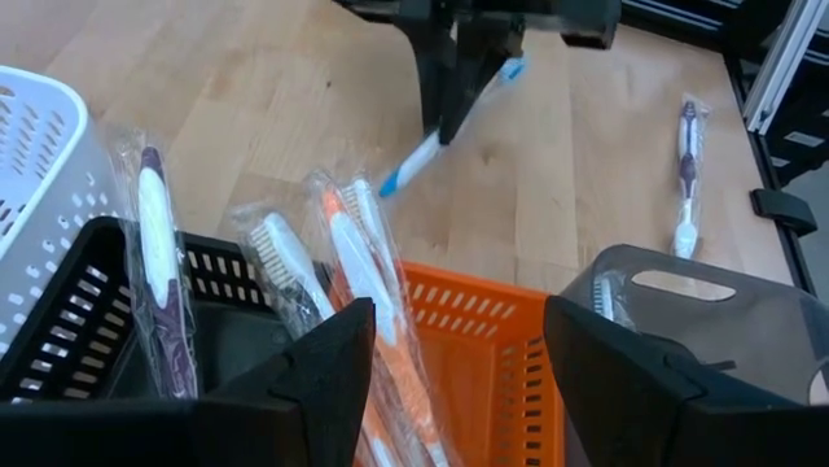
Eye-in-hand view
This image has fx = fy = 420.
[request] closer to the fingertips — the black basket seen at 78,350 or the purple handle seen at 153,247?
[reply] The purple handle
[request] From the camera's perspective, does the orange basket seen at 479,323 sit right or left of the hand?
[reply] Right
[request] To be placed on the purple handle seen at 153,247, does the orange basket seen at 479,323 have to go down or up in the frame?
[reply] Up
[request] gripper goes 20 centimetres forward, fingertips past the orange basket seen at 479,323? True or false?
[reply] True
